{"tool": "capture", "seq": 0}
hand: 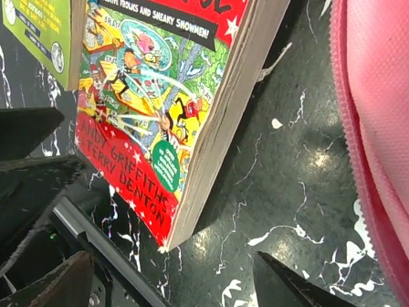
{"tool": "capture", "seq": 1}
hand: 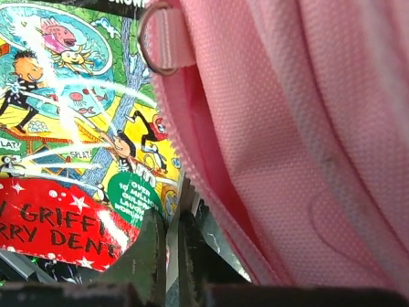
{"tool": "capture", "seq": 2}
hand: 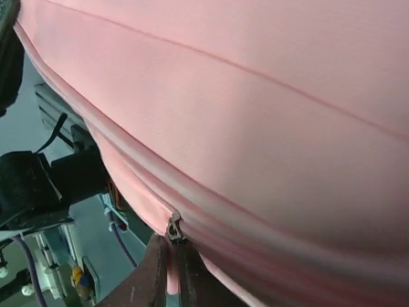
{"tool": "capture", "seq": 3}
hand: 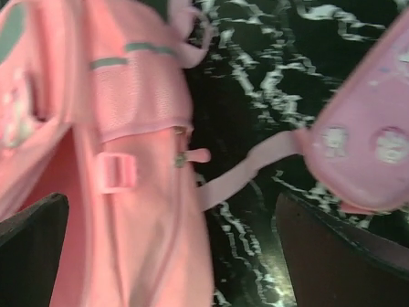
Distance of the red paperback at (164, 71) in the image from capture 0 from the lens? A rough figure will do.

about 0.21 meters

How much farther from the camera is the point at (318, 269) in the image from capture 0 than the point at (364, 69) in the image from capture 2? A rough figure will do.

0.10 meters

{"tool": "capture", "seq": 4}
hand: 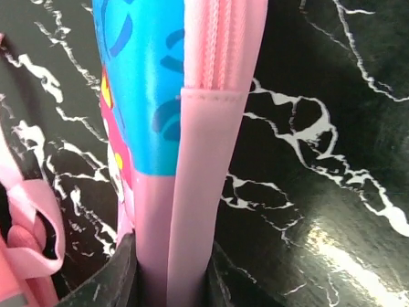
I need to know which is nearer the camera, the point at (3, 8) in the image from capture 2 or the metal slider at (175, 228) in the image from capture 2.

the metal slider at (175, 228) in the image from capture 2

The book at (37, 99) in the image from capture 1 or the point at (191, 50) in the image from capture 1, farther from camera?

the book at (37, 99) in the image from capture 1

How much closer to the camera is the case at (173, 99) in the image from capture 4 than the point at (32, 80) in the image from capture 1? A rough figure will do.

0.03 meters

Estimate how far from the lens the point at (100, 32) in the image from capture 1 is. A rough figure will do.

about 0.11 meters

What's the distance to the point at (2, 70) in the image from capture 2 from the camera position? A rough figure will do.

about 0.20 meters

